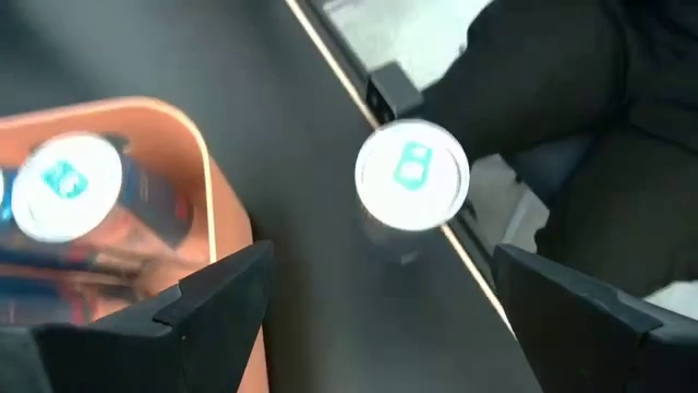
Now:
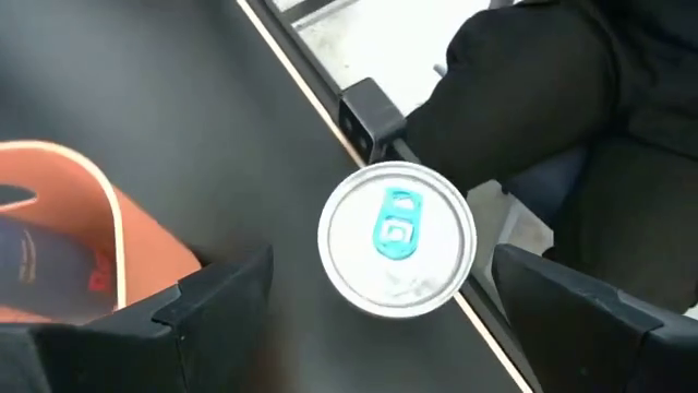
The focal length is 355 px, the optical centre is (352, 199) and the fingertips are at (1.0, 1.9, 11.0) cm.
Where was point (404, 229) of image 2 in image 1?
[417, 169]
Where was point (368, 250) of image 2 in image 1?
[391, 182]
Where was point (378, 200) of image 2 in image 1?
[400, 148]
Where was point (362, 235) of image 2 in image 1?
[387, 171]
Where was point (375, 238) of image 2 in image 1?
[396, 174]
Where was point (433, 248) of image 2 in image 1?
[439, 182]
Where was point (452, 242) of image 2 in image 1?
[452, 179]
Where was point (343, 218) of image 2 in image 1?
[373, 161]
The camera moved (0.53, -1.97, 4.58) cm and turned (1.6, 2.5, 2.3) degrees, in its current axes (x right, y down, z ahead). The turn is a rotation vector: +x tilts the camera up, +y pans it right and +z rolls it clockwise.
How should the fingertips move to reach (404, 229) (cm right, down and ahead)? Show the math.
In image 1: (417, 169)
Lens distortion: small
Corrected for the turn = (417, 169) rotated by (-1.6, -2.5, -2.3) degrees = (400, 177)
Disparity in y = 177 - 229 = -52 px
Pixels from centre = 177 - 199 = -22 px
Depth = (focal length * move down - pixels from centre * move ahead) / disparity = (355 * (-1.97) - (-22) * 4.58) / (-52) = (-699.35 - (-100.76)) / (-52) = -598.59 / (-52) = 11.5 cm
Right of the camera = (x - centre x) * depth / focal length = (404 - 352) * 11.5 / 355 = 1.7 cm
Down from the camera = (y - centre y) * depth / focal length = (229 - 199) * 11.5 / 355 = 1.0 cm
Offset = (right, down, depth) - fingertips = (1.7, 1.0, 11.5) - (1.0, 1.9, 11.0) = (0.7, -0.9, 0.5) cm
Would the fingertips close on that exact spot? maybe
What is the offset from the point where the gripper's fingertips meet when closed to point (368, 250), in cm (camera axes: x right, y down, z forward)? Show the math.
In image 1: (391, 182)
Lens distortion: small
Corrected for the turn = (391, 182) rotated by (-1.6, -2.5, -2.3) degrees = (375, 191)
Disparity in y = 191 - 250 = -59 px
Pixels from centre = 191 - 199 = -8 px
Depth = (focal length * move down - pixels from centre * move ahead) / disparity = (355 * (-1.97) - (-8) * 4.58) / (-59) = (-699.35 - (-36.64)) / (-59) = -662.71 / (-59) = 11.2 cm
Right of the camera = (x - centre x) * depth / focal length = (368 - 352) * 11.2 / 355 = 0.5 cm
Down from the camera = (y - centre y) * depth / focal length = (250 - 199) * 11.2 / 355 = 1.6 cm
Offset = (right, down, depth) - fingertips = (0.5, 1.6, 11.2) - (1.0, 1.9, 11.0) = (-0.5, -0.3, 0.2) cm
Would the fingertips close on that exact spot? yes
